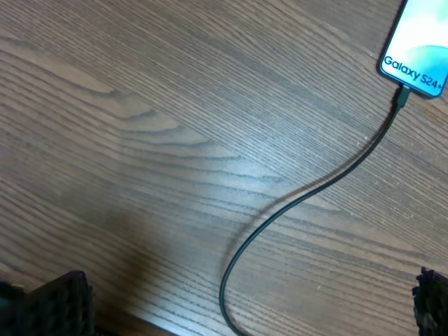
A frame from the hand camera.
Teleop check — nudging the hand 10 centimetres forward, would it still be short of the phone located at (433, 23)?
yes
Check the wrist cam and decide if the hand goes up or down to aim at the phone located at (433, 23).
up
Where's the phone located at (433, 23) relative to the claw, left or right?
right
